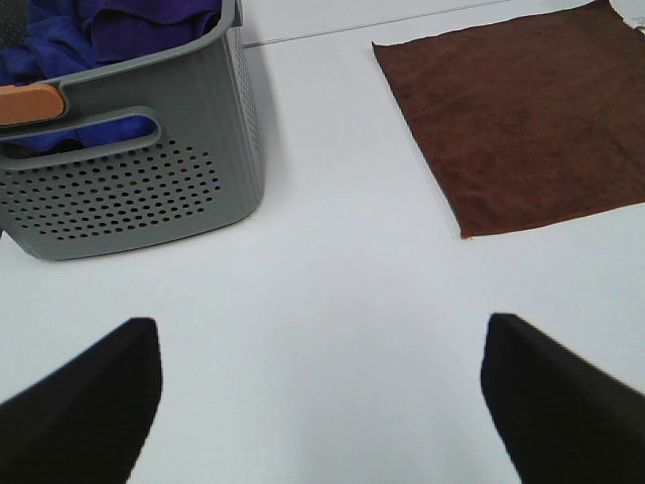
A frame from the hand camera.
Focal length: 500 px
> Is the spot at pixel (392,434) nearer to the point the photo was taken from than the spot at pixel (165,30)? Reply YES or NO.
YES
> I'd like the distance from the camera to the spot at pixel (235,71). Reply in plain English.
The depth of the spot at pixel (235,71) is 37.9cm.
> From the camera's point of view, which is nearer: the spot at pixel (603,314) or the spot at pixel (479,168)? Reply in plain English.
Looking at the spot at pixel (603,314) and the spot at pixel (479,168), what sits nearer the lens is the spot at pixel (603,314).
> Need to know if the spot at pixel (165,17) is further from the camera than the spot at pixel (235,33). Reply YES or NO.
YES
